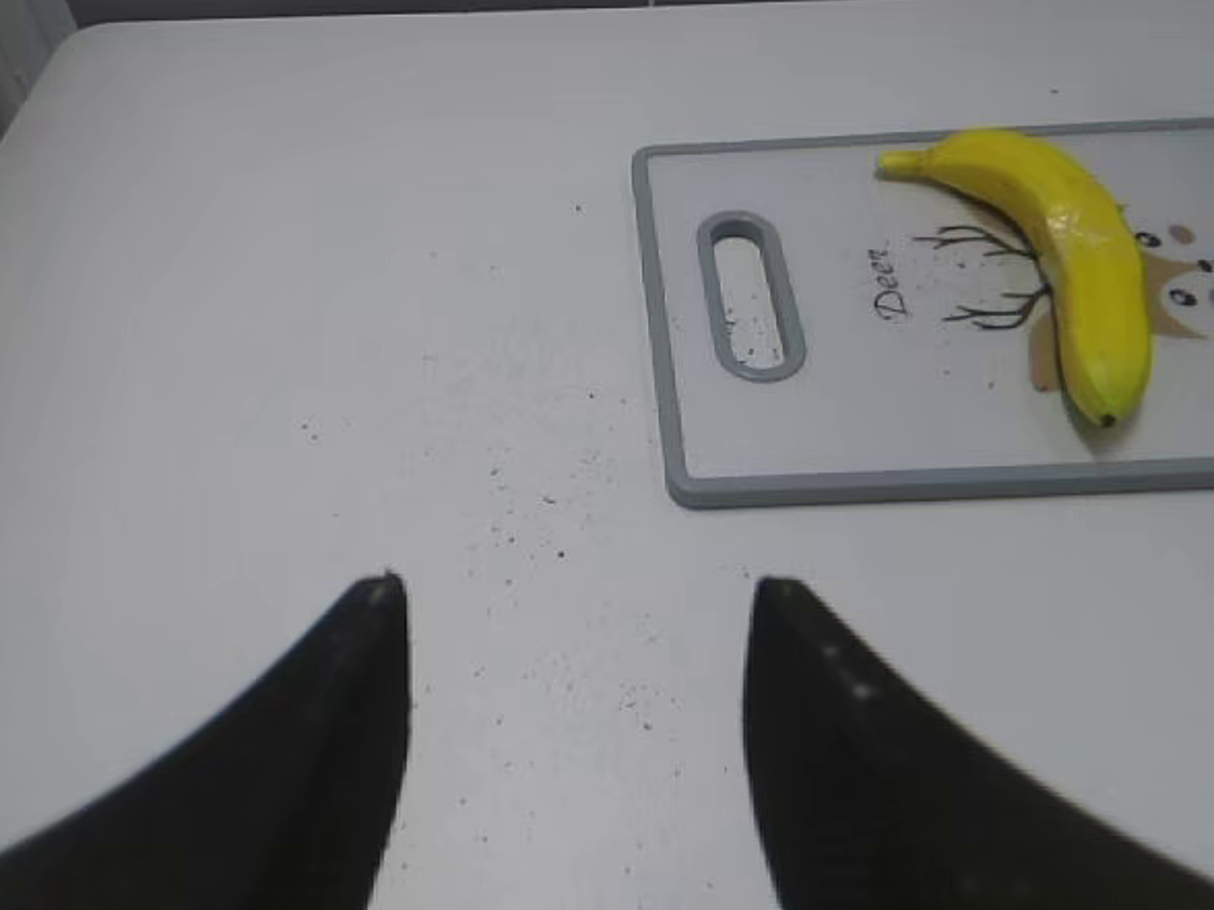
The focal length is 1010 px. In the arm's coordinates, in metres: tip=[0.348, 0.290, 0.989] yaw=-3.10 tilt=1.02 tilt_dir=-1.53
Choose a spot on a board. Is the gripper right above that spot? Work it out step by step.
Board: pixel (864, 459)
Going straight down, the gripper lands: below the image
Gap right in the image ~ 0.124 m
Gap up in the image ~ 0.185 m
Image right, in the arm's axes = (cos(yaw), sin(yaw)) = (cos(-3.10), sin(-3.10)) = (-0.999, -0.042)
Image up, in the arm's axes = (-sin(yaw), cos(yaw)) = (0.042, -0.999)
Move = gap right * image right + gap up * image up = 0.124 * (-0.999, -0.042) + 0.185 * (0.042, -0.999) = (-0.116, -0.190) m
Target = tip + move = (0.348, 0.290) + (-0.116, -0.190) = (0.232, 0.100) m
Length of the move = sqrt((-0.116)**2 + (-0.190)**2) = 0.223 m
Lined up (within 0.02 m)? 0.223 >= 0.02, so no
